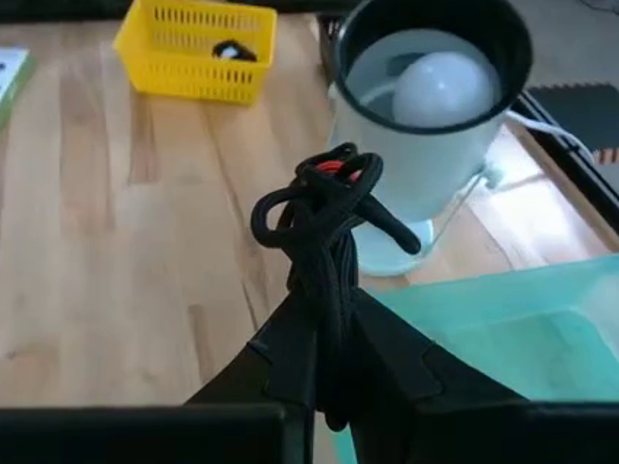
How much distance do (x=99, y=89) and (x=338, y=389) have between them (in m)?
0.479

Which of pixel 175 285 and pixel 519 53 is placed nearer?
pixel 519 53

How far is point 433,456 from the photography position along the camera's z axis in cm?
5.4

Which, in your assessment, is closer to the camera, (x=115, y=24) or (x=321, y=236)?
(x=321, y=236)

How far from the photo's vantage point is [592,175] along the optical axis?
0.481 metres

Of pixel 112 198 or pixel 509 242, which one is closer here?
pixel 112 198

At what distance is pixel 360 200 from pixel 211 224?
302 mm

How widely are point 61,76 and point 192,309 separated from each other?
31.2cm

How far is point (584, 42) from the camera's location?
246.3 centimetres

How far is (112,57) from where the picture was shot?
51.3cm

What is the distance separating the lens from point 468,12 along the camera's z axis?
0.903 ft

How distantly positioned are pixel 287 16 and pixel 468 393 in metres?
0.637

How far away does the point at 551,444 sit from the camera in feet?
0.122

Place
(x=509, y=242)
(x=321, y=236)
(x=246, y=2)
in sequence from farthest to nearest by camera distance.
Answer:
1. (x=246, y=2)
2. (x=509, y=242)
3. (x=321, y=236)

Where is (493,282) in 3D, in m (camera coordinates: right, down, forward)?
(0.125, 0.035, 0.327)

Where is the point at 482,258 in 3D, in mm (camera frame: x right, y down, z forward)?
(149, 23, 415)

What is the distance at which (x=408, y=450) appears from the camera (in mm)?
61

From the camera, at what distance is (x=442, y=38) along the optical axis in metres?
0.294

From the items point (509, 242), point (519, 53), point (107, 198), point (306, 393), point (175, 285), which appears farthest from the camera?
point (509, 242)

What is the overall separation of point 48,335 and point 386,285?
0.249 meters

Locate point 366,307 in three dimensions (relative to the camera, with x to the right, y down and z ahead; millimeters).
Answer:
(11, 15, 92)

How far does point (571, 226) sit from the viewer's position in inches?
17.94

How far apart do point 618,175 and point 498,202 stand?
1695mm
